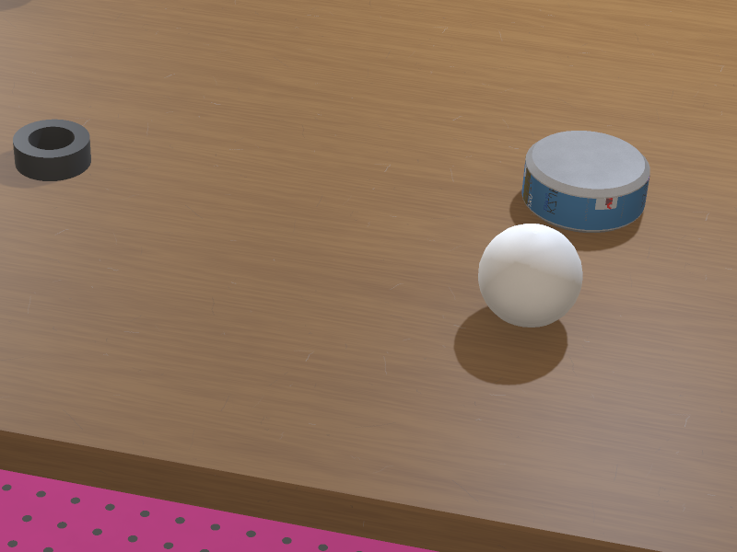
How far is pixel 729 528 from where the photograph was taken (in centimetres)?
88.1

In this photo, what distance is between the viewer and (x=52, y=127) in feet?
3.805

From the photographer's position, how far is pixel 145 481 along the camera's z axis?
91.6 centimetres

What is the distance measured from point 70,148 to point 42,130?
0.036 meters

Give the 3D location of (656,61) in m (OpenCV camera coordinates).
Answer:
(0.231, -0.172, 1.321)

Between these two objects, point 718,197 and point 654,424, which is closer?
point 654,424

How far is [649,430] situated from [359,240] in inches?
9.80

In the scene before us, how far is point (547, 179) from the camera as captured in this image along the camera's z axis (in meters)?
1.101

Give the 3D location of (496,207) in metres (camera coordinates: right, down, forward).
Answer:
(0.088, -0.047, 1.133)

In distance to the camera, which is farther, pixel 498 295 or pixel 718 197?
pixel 718 197

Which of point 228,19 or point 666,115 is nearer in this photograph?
point 666,115

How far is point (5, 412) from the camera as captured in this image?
0.934 meters

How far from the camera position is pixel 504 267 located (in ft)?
3.232

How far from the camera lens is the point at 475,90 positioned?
1.268 meters

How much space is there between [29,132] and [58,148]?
2.6cm

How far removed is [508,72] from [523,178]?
188 millimetres

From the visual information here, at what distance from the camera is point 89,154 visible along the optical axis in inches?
45.35
